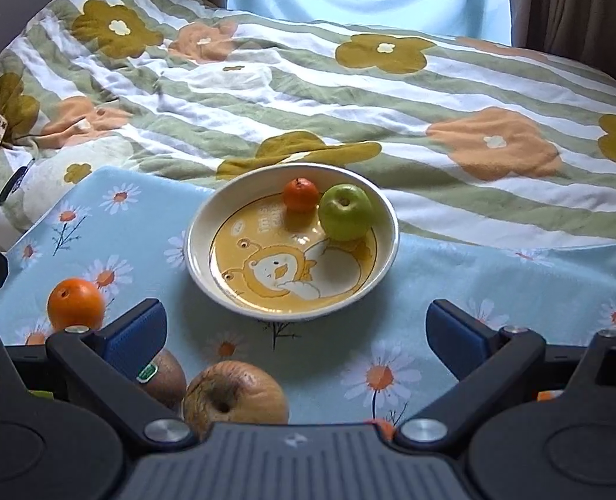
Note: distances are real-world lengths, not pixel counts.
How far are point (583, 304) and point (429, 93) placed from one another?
73.1 cm

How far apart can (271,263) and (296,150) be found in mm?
470

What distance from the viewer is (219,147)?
2.866 ft

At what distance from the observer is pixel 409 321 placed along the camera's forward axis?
0.36m

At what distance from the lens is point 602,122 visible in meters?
0.85

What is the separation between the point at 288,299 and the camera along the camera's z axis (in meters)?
0.38

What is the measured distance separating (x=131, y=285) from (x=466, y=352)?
367 millimetres

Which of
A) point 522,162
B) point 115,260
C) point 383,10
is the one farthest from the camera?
point 383,10

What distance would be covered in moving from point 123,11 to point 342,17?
80.7 cm

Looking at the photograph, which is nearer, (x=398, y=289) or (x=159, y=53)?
(x=398, y=289)

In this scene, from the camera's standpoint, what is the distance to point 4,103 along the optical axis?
95.6cm

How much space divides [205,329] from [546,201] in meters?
0.62

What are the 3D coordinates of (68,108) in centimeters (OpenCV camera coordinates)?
(-63.4, -36.2, 98.8)

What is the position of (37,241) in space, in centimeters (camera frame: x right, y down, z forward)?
(-31.6, -0.2, 44.2)

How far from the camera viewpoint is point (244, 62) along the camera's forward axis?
3.661 feet

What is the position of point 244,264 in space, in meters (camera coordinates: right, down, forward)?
(-0.060, 0.014, 0.410)

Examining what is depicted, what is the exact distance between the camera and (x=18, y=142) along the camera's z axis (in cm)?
94.3

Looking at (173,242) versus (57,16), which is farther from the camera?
(57,16)

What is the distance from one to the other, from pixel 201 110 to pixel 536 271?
83.5cm

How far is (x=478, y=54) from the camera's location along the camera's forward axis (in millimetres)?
1053

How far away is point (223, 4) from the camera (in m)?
1.56

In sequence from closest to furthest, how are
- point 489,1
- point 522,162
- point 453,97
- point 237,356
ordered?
point 237,356 < point 522,162 < point 453,97 < point 489,1

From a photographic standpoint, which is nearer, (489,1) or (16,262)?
(16,262)
